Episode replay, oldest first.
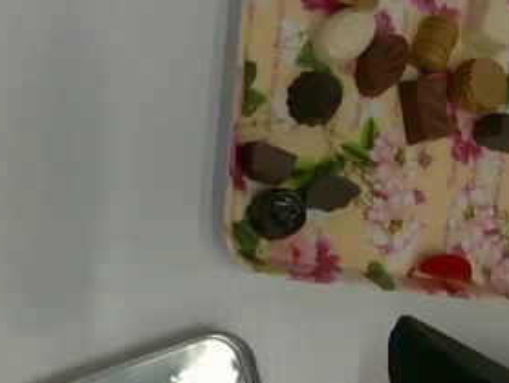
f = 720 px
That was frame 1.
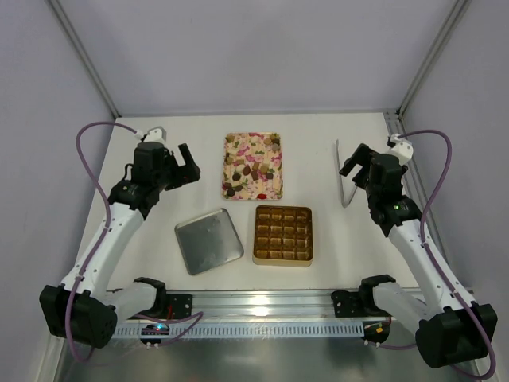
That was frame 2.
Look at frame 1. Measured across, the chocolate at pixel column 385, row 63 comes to 2.4 cm.
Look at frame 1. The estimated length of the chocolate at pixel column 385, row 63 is 3.6 cm.
